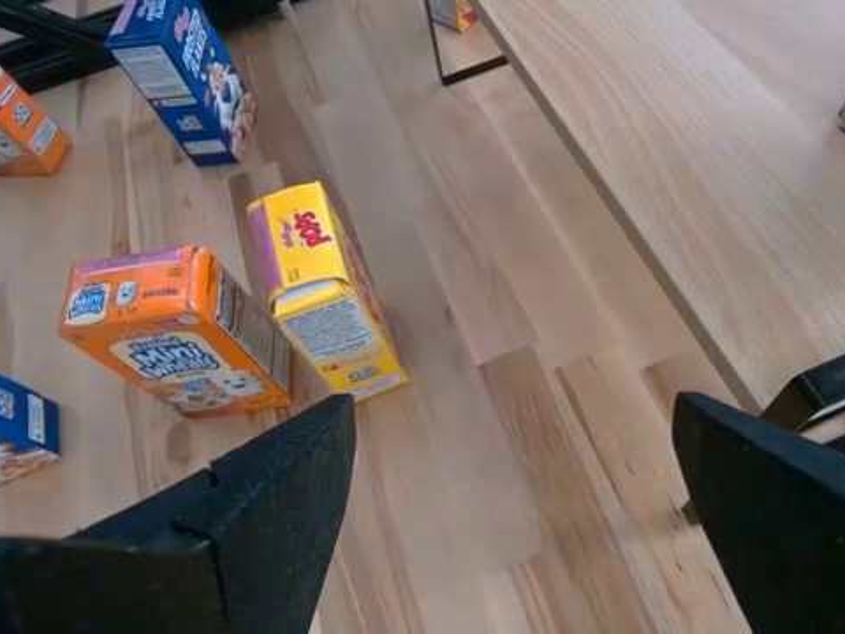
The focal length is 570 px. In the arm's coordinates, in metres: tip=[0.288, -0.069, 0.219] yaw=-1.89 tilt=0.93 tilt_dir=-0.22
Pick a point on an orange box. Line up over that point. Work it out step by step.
Orange box: at (161, 316)
Spot straight below the gripper: (549, 581)
Gap right in the picture ≈ -0.174 m
Gap up in the picture ≈ 0.104 m
Picture right, in the arm's axes = (cos(yaw), sin(yaw)) = (cos(-1.89), sin(-1.89)) = (-0.314, -0.949)
Picture up, in the arm's axes = (-sin(yaw), cos(yaw)) = (0.949, -0.314)
Move = gap right × picture right + gap up × picture up = -0.174 × (-0.314, -0.949) + 0.104 × (0.949, -0.314) = (0.153, 0.132) m
Goal = tip + move = (0.288, -0.069) + (0.153, 0.132) = (0.441, 0.063) m
Length of the move = √(0.153² + 0.132²) = 0.202 m
Already lined up (within 0.02 m)? 0.202 ≥ 0.02, so no
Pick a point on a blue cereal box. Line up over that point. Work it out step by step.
Blue cereal box: at (164, 41)
Spot straight below the gripper: (549, 581)
Gap right in the picture ≈ -0.238 m
Gap up in the picture ≈ 0.330 m
Picture right, in the arm's axes = (cos(yaw), sin(yaw)) = (cos(-1.89), sin(-1.89)) = (-0.314, -0.949)
Picture up, in the arm's axes = (-sin(yaw), cos(yaw)) = (0.949, -0.314)
Move = gap right × picture right + gap up × picture up = -0.238 × (-0.314, -0.949) + 0.330 × (0.949, -0.314) = (0.388, 0.122) m
Goal = tip + move = (0.288, -0.069) + (0.388, 0.122) = (0.676, 0.053) m
Length of the move = √(0.388² + 0.122²) = 0.407 m
Already lined up (within 0.02 m)? 0.407 ≥ 0.02, so no
